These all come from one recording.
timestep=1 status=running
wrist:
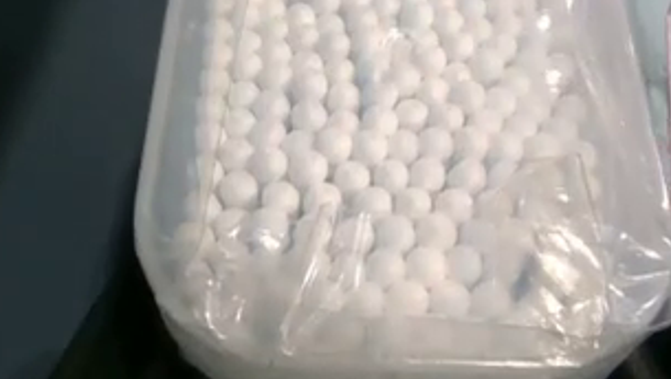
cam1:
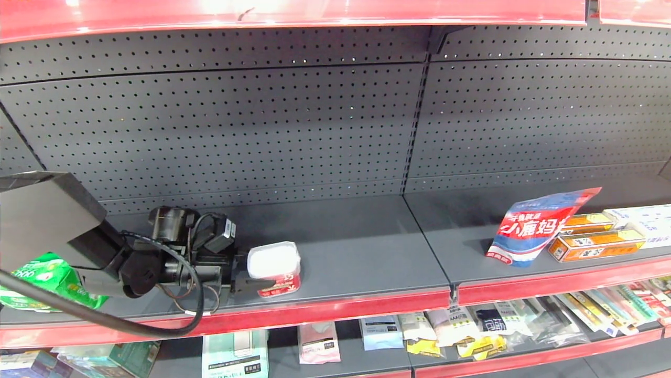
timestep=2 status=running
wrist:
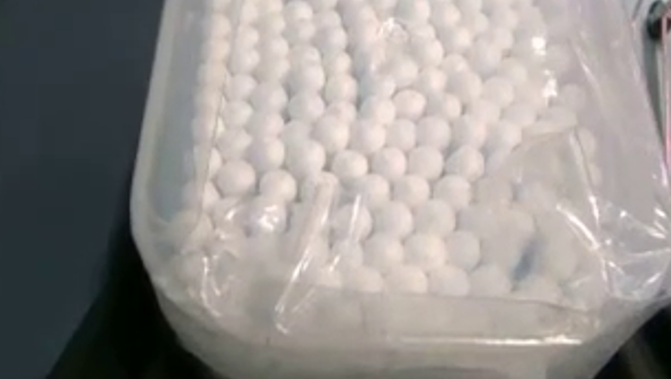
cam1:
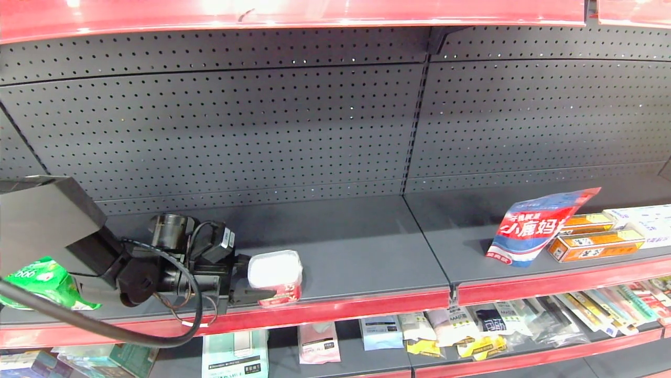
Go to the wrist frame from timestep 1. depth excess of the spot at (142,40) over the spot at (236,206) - 11.9 centimetres
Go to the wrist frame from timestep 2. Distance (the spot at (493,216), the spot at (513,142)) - 1.2 centimetres
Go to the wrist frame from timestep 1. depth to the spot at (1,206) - 17.9 centimetres
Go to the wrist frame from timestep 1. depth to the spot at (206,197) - 9.2 centimetres
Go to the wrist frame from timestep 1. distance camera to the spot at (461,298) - 8.8 centimetres
